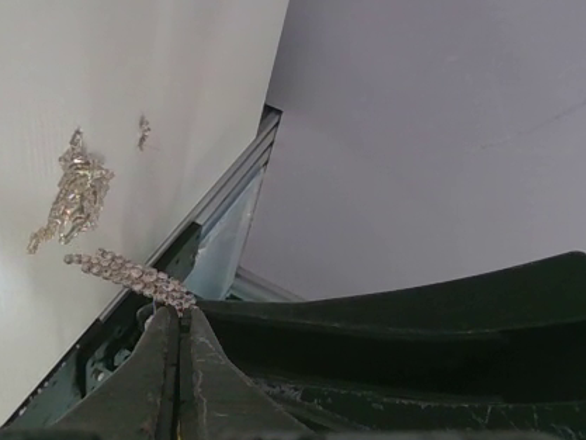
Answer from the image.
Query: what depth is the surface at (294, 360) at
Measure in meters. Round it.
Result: 0.16 m.
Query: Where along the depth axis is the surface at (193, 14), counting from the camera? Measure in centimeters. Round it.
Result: 41 cm.
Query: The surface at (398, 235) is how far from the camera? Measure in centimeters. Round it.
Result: 81 cm.
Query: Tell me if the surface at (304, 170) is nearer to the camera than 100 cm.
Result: Yes.
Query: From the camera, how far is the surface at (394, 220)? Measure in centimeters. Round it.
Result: 80 cm.
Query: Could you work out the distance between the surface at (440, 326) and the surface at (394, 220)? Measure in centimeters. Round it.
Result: 64 cm.
